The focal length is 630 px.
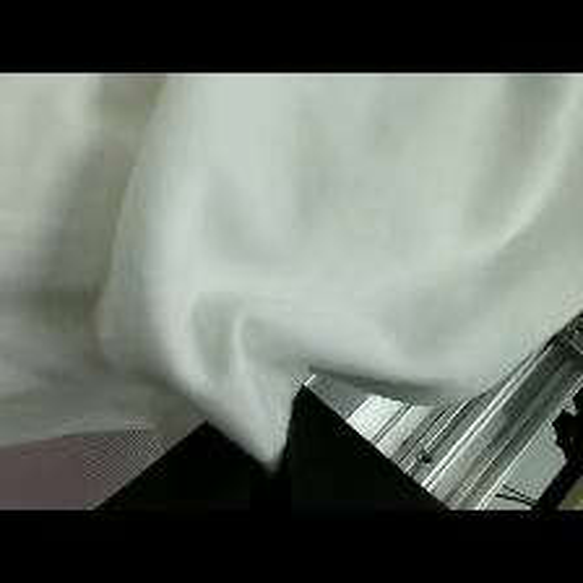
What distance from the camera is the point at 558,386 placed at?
520 millimetres

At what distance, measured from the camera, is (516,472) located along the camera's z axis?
20.58 inches

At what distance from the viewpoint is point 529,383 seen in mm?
444

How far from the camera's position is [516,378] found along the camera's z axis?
0.411 m

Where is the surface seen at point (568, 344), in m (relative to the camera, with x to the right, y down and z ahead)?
(0.199, 0.029, 0.419)

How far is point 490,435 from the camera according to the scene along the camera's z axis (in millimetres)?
444

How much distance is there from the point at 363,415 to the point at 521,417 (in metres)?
0.233

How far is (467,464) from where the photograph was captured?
44.1 cm

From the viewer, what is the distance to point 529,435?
19.92 inches

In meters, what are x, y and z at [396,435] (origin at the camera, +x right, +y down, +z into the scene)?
(0.070, 0.076, 0.352)

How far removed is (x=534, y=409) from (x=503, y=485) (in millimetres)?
66

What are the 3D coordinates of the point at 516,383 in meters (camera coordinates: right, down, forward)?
(0.162, 0.055, 0.413)

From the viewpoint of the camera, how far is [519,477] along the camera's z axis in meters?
0.529

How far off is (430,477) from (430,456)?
0.013 m

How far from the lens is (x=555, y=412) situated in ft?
1.711
